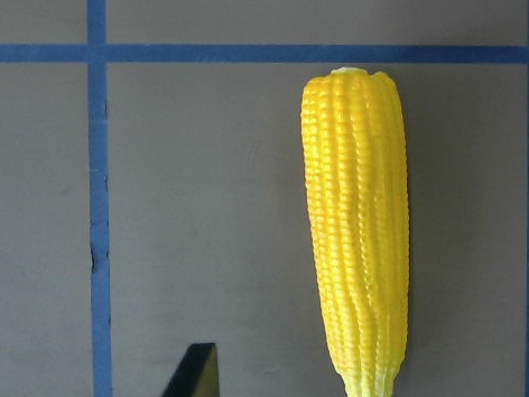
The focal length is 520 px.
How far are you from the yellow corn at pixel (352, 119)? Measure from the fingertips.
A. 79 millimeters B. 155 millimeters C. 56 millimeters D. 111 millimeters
D
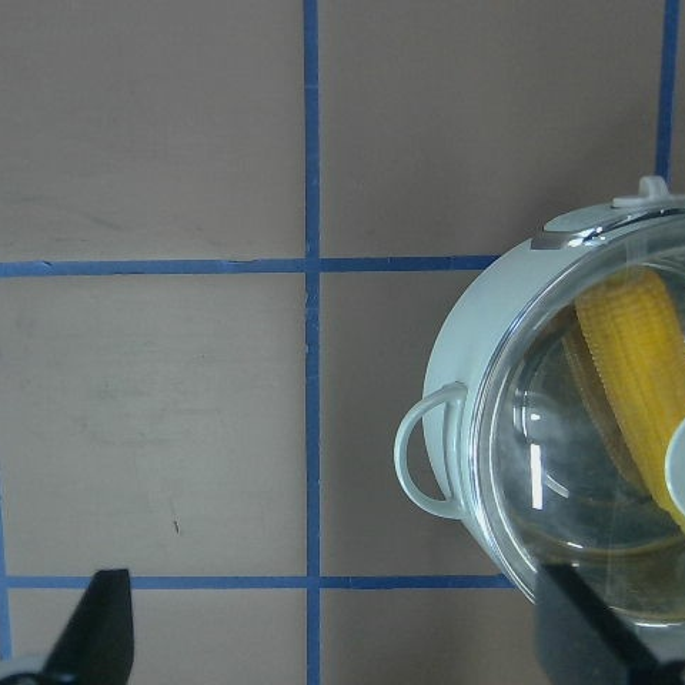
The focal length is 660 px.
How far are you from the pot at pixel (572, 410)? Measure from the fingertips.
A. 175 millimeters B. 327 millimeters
B
